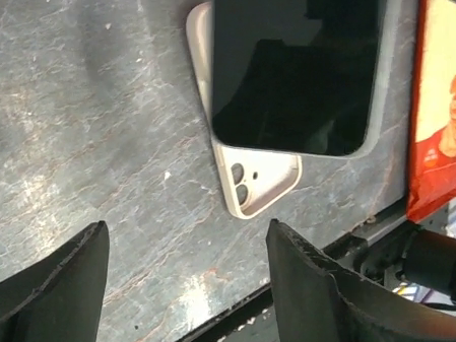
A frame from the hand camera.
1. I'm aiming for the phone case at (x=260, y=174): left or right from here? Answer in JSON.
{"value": "right"}
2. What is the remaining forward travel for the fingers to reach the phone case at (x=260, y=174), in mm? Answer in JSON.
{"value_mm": 136}
